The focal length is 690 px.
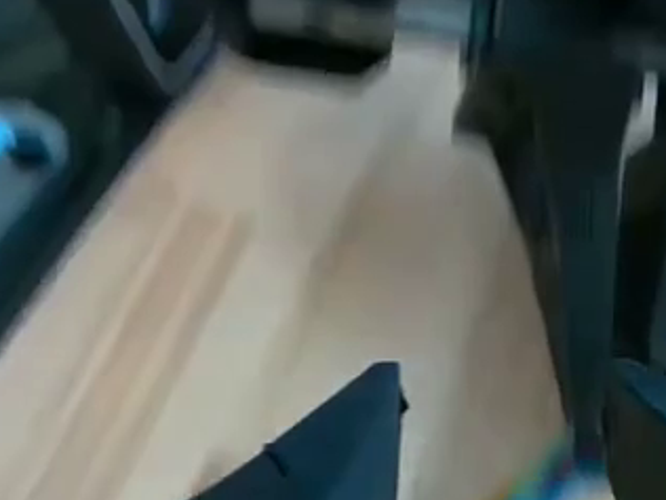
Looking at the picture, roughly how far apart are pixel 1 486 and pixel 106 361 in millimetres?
35

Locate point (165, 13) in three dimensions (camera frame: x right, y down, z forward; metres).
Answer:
(-0.045, -0.065, 0.202)

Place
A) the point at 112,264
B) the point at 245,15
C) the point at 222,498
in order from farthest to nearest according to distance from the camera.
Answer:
1. the point at 112,264
2. the point at 245,15
3. the point at 222,498

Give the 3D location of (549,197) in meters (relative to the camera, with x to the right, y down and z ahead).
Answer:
(0.037, -0.009, 0.112)

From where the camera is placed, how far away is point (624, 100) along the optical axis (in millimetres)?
110

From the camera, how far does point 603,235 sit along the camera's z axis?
0.357ft

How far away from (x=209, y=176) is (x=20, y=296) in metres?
0.057

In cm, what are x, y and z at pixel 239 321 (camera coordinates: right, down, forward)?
(-2.3, 1.8, 18.1)

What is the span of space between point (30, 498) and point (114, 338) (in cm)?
4.0

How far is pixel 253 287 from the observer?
18.4cm

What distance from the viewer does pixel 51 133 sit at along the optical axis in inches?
8.62

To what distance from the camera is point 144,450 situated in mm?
168

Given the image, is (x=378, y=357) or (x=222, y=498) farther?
(x=378, y=357)

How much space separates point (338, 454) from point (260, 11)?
106mm

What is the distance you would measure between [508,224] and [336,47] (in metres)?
0.064

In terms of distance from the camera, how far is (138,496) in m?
0.163

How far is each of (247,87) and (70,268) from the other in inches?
2.84

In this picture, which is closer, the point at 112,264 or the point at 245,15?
the point at 245,15

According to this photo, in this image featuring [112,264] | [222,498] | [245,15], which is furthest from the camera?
[112,264]

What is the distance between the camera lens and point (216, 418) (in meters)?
0.169

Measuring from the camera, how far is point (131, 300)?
0.615 feet

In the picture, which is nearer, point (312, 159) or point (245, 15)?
point (245, 15)

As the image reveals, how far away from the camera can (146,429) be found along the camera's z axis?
0.171m
